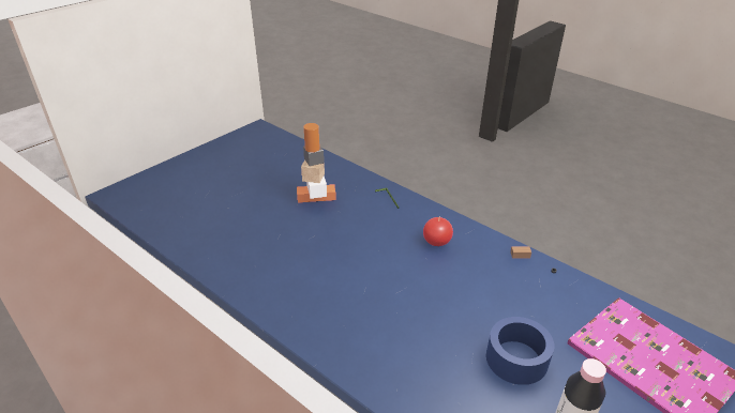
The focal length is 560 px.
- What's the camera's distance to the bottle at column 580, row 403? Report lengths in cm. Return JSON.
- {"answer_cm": 74}
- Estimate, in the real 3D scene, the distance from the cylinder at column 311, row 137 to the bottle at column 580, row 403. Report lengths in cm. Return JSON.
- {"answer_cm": 72}
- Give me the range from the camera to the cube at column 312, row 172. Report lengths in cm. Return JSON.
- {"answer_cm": 122}
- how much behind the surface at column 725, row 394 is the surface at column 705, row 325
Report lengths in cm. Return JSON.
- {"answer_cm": 95}
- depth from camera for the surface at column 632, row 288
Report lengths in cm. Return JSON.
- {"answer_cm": 193}
